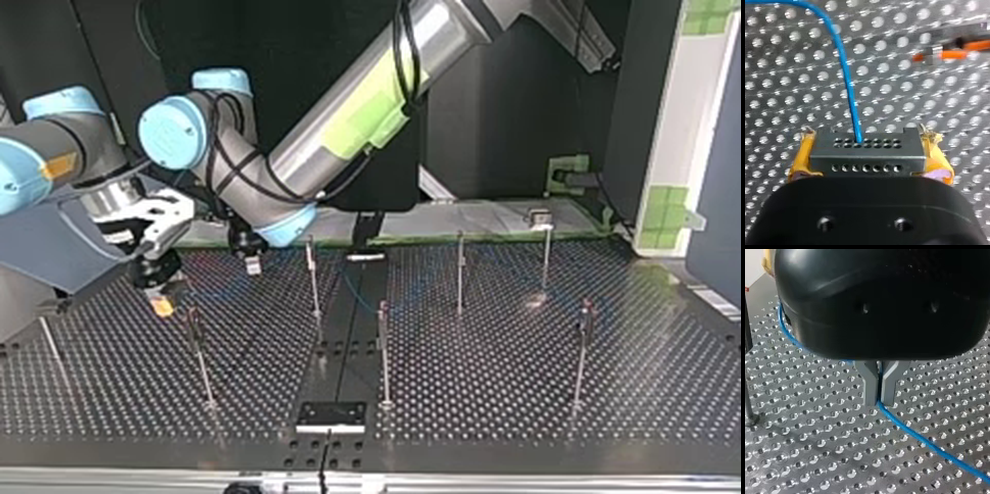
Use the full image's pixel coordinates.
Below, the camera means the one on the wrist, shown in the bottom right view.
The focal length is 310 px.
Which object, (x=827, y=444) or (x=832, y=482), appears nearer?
(x=832, y=482)

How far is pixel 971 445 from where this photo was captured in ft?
1.130

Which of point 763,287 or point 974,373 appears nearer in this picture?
point 974,373

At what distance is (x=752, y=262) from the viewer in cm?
136.9

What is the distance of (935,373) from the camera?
423 millimetres

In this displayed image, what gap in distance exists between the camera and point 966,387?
409 mm

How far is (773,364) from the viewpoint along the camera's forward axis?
387 millimetres

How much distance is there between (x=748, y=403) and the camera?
30.2cm

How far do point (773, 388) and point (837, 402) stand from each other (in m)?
0.077

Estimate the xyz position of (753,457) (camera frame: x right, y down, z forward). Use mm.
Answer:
(-111, 84, 296)

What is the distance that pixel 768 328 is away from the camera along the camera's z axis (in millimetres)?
433

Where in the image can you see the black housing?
(890, 299)

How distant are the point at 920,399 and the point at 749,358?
0.219m

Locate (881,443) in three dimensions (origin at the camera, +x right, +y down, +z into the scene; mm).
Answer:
(15, 77, 330)

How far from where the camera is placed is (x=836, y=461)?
306 millimetres

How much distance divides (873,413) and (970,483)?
124mm

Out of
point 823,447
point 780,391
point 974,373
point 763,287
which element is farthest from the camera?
point 763,287

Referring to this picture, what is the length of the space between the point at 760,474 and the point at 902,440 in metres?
0.151
